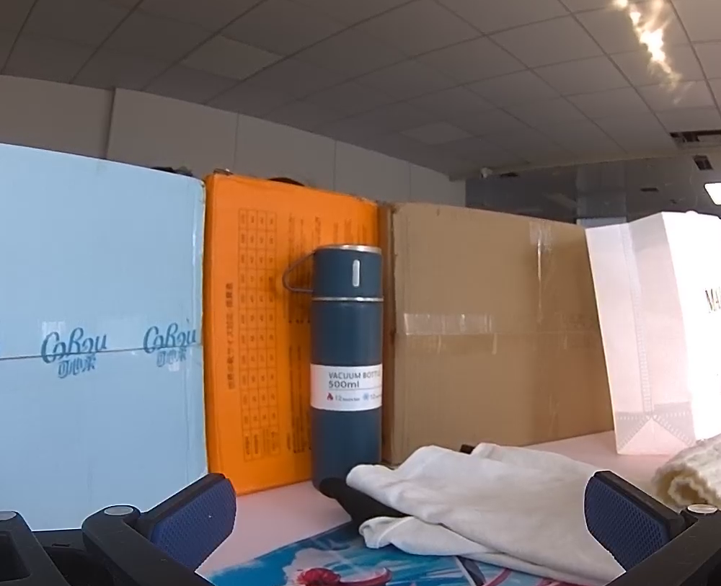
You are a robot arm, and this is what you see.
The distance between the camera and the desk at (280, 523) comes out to 15.0 inches.
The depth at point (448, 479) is 16.2 inches.
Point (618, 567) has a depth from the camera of 9.8 inches.
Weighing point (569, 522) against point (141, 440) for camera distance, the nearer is point (569, 522).
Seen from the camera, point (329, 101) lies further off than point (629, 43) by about 53.4 inches.
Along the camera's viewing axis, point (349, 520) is 15.1 inches out.
